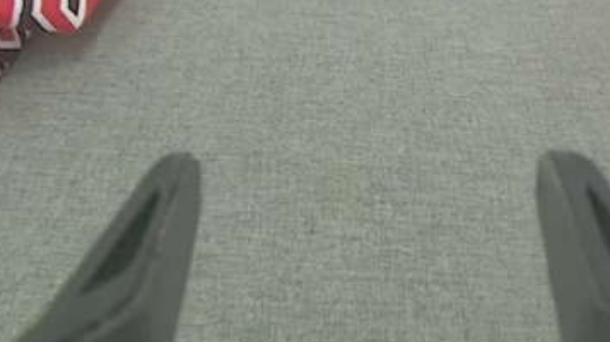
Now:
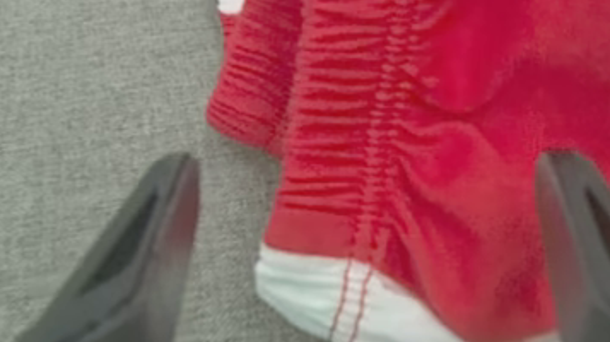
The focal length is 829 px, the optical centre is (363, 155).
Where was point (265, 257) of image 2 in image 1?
hidden
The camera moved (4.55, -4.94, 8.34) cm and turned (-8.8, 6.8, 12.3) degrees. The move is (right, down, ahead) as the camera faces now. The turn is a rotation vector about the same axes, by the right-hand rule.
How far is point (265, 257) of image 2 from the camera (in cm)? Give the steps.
In image 1: hidden, so can't triangulate
Depth by eye ≈ 12.4 cm
